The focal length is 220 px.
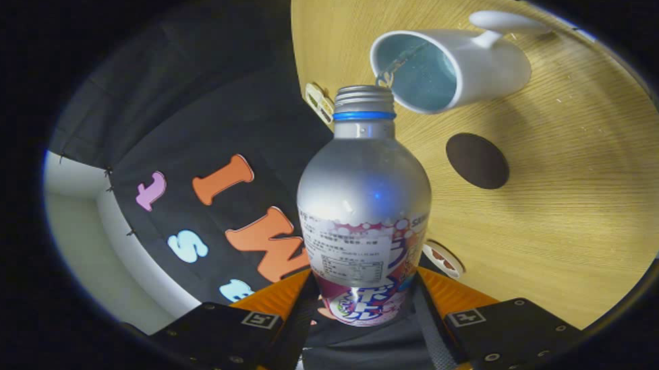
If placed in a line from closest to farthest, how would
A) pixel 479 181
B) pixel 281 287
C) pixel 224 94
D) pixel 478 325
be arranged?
pixel 478 325
pixel 281 287
pixel 479 181
pixel 224 94

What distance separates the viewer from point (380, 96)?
0.086 meters

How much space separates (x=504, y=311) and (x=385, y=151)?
9.5 centimetres

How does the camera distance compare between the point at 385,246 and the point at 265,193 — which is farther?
the point at 265,193

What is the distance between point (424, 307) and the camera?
8.8 cm

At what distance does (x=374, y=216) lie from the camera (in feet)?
0.263

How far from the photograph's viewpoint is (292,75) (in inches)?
26.24

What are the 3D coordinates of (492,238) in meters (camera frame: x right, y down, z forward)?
(0.231, 0.086, 0.245)

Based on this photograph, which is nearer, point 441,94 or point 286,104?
point 441,94

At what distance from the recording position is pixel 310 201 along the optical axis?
3.59 inches

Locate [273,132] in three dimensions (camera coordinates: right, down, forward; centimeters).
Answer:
(-18.4, -19.5, 68.5)

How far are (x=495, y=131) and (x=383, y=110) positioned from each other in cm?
13.5

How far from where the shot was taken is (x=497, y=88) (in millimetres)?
91

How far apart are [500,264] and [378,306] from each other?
0.303 metres

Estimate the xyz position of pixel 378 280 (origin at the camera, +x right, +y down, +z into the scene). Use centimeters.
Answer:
(2.2, 5.2, 9.4)

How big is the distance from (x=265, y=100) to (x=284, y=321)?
0.734 m

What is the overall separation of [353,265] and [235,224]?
2.218 ft

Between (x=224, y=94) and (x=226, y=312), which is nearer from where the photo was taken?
(x=226, y=312)

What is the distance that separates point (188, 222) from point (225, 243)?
160 millimetres

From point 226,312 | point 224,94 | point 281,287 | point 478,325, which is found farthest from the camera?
point 224,94

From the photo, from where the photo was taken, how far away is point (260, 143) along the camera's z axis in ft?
2.237

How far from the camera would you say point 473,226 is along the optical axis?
0.276 m

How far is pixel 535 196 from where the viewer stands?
0.139 meters
